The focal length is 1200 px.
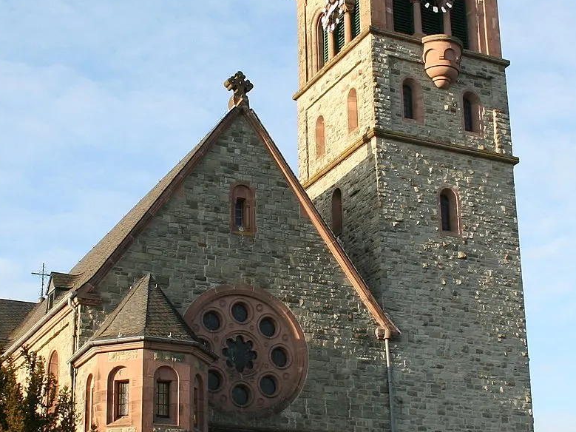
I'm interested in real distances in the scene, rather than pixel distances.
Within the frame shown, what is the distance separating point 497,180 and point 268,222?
355 inches

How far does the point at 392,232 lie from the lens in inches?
1414

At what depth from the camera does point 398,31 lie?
3938 cm

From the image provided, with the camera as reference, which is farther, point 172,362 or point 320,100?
point 320,100

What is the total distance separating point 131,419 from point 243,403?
4.81 m

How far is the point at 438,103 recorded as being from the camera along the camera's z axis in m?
38.7

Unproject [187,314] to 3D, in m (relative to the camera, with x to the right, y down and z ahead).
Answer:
(-2.63, 2.56, 31.42)

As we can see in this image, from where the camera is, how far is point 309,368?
3262 centimetres

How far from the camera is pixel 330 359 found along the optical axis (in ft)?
109

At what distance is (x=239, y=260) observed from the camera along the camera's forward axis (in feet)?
107

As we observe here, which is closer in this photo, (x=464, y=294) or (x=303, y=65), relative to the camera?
(x=464, y=294)

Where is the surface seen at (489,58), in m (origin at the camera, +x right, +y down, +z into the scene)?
(6.72, -5.26, 40.16)

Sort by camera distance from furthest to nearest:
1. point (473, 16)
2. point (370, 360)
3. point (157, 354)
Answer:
point (473, 16) → point (370, 360) → point (157, 354)

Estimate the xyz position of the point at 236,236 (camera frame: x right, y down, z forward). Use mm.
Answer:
(-1393, 554, 32868)

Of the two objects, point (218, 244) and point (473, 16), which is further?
point (473, 16)

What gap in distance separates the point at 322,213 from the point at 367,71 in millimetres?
4914

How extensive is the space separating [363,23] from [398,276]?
8814mm

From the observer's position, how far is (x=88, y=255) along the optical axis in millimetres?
38195

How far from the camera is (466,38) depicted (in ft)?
133

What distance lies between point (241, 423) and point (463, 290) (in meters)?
8.91

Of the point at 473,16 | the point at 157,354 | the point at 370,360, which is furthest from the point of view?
the point at 473,16

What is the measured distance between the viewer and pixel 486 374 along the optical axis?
35.5 metres

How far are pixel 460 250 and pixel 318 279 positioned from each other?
5.58m
